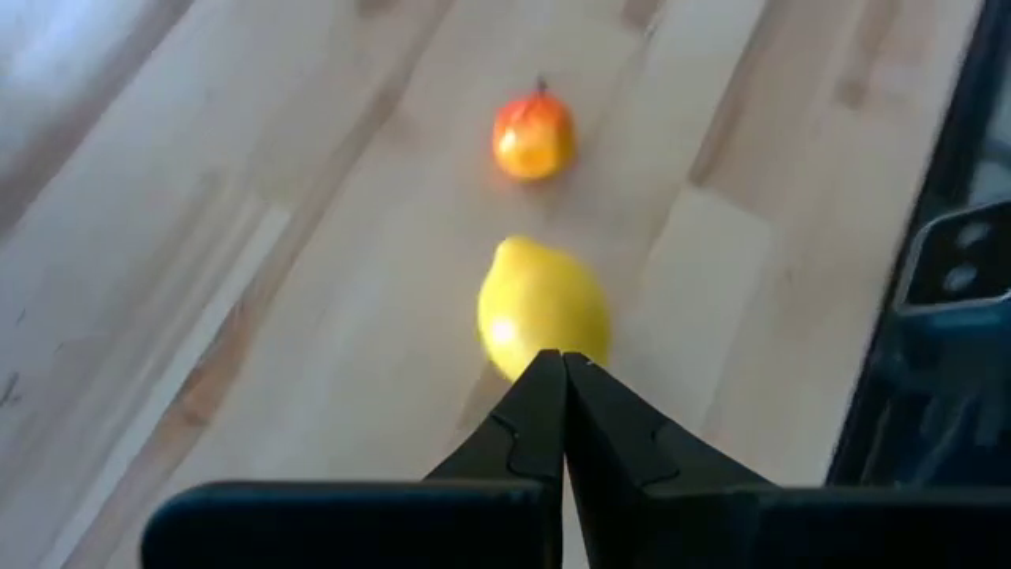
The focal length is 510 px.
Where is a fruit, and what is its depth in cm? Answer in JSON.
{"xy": [542, 305], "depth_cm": 16.0}
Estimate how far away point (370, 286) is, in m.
0.196
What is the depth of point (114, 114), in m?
0.202
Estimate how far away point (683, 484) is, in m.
0.055
